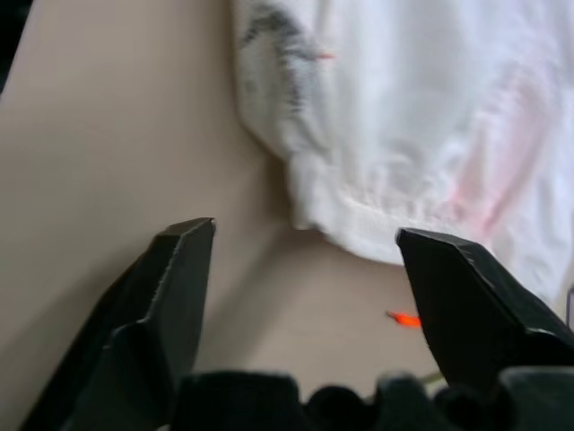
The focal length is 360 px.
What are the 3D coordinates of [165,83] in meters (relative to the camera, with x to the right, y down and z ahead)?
(-0.035, -0.039, 0.107)

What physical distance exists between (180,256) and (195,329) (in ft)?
0.06

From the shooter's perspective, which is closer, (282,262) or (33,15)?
(33,15)

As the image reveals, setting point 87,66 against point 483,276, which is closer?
point 483,276

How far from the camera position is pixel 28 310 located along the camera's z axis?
0.302ft

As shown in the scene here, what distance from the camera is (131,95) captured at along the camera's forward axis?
103mm

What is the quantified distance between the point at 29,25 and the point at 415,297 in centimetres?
12.2

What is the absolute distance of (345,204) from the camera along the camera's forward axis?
5.10 inches

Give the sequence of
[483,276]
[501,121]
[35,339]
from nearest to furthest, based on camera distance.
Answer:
1. [483,276]
2. [35,339]
3. [501,121]

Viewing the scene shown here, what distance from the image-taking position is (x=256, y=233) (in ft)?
0.41

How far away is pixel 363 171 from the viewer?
0.13m

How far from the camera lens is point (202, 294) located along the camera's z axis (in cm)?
8.7

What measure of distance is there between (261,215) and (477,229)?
0.419ft

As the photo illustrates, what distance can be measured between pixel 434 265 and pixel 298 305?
6.8 centimetres

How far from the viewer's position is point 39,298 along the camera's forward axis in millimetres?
93

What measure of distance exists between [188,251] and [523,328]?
6.4 cm

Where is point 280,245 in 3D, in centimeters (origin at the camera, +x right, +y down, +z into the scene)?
(-0.1, 1.2, 13.0)

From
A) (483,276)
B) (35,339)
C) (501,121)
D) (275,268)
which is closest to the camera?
(483,276)

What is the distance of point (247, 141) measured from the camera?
119mm

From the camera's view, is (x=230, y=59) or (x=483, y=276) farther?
(x=230, y=59)

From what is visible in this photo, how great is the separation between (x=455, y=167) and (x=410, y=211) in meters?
0.04

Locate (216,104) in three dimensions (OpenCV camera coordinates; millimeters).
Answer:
(-21, -35, 114)

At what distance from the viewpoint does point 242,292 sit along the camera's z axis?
0.404 feet
